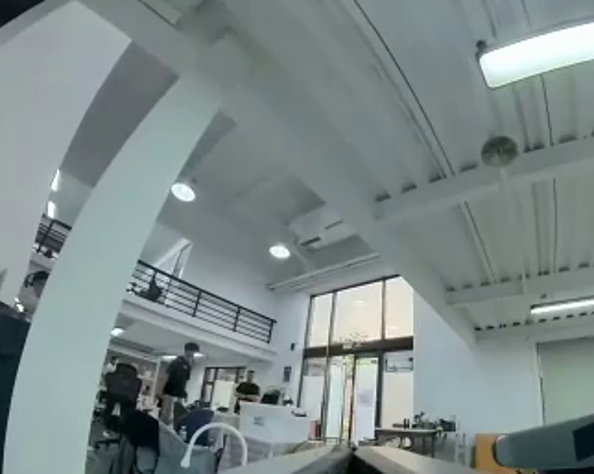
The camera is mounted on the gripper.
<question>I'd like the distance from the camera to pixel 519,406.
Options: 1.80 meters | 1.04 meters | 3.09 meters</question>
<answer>3.09 meters</answer>
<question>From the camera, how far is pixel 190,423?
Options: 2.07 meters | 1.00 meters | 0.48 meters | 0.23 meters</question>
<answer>2.07 meters</answer>
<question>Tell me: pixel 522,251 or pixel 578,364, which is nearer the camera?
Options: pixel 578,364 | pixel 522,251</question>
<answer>pixel 522,251</answer>
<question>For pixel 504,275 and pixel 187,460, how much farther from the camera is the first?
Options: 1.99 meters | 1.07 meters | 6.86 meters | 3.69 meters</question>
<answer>1.99 meters</answer>
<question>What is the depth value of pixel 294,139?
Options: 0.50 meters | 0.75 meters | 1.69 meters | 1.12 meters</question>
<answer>1.69 meters</answer>
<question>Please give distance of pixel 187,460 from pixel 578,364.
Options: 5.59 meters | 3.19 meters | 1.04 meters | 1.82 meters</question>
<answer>5.59 meters</answer>
